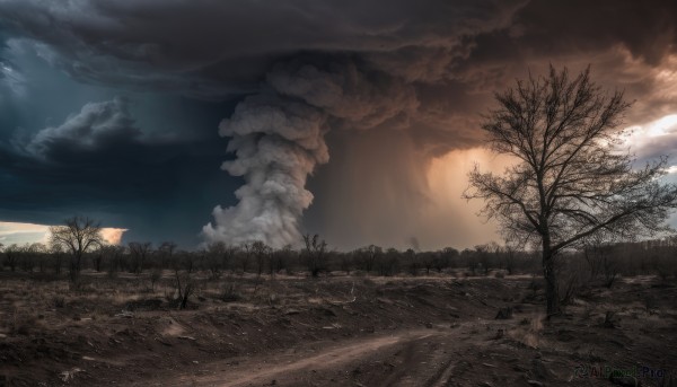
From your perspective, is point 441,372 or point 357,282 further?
point 357,282

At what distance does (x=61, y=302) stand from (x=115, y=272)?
137 feet

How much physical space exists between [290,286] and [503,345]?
26624 millimetres

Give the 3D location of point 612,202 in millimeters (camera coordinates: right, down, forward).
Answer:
(10458, 345, 17422)

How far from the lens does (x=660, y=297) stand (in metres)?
30.3

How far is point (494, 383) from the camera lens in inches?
365

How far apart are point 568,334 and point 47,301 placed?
2257 cm

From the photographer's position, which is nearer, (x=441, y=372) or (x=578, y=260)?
(x=441, y=372)

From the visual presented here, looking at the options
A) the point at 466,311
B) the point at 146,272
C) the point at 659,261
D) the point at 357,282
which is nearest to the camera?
the point at 466,311

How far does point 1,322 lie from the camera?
42.2 ft

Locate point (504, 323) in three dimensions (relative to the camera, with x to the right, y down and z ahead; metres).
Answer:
(6.98, 5.44, 19.12)

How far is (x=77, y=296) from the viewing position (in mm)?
24781

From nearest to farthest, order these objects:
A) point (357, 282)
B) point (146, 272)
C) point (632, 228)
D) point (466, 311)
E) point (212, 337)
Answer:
point (212, 337)
point (632, 228)
point (466, 311)
point (357, 282)
point (146, 272)

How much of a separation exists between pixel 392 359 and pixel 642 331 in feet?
31.3

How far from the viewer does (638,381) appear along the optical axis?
393 inches

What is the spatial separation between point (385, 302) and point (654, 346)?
11119 millimetres

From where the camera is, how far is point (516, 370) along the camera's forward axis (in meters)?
10.0

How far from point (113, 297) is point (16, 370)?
1558 cm

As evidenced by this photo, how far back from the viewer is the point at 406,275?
193 ft

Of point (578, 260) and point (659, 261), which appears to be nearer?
point (578, 260)

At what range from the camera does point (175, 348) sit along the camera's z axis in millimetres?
12312

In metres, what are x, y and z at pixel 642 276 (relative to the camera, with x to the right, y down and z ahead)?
(33.48, 9.19, 50.19)

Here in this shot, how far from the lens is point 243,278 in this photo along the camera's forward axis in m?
50.3
